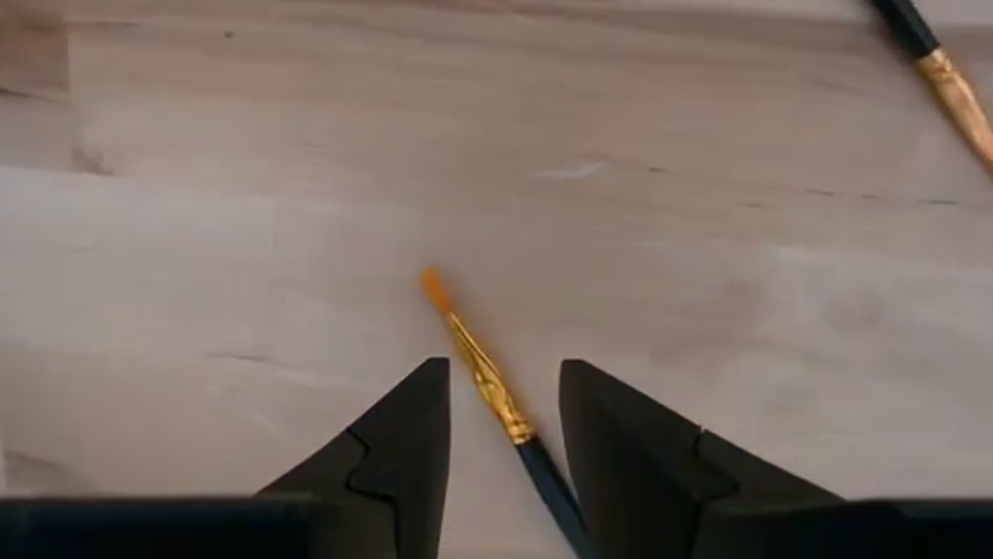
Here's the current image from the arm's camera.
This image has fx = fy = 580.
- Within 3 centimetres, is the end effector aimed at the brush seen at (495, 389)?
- Yes
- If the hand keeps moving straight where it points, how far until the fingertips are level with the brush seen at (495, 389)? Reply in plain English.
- Only counting the approach direction, the brush seen at (495, 389) is forward of the fingertip plane by 2.3 centimetres.
